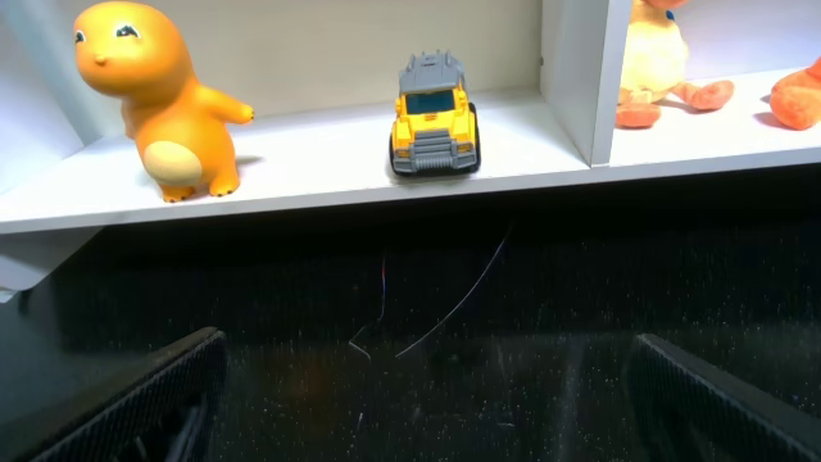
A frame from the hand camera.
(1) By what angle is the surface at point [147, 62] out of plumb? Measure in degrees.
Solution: 2°
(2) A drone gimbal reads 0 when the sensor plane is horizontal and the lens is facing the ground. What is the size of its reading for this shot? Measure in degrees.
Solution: 56°
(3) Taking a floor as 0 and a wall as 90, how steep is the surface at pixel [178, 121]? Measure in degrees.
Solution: 75°
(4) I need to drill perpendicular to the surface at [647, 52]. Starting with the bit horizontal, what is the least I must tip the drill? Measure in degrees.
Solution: 25°
